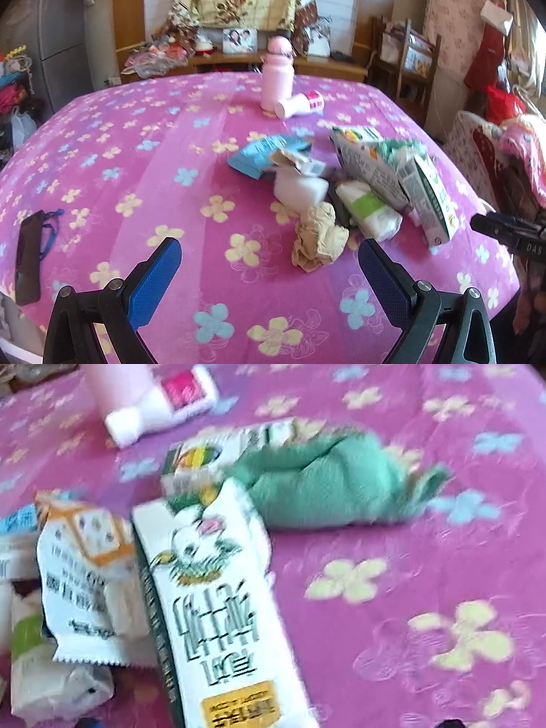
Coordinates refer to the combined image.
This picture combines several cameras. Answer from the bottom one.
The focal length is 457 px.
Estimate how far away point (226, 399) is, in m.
0.452
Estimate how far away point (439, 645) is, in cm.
20.3
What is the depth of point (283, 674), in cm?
16.1
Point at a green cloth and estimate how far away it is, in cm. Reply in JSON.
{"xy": [331, 479], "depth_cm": 24.1}
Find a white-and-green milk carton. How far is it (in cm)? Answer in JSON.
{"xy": [224, 627], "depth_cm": 16.7}
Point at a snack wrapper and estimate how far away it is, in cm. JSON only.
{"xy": [76, 579], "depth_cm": 21.4}
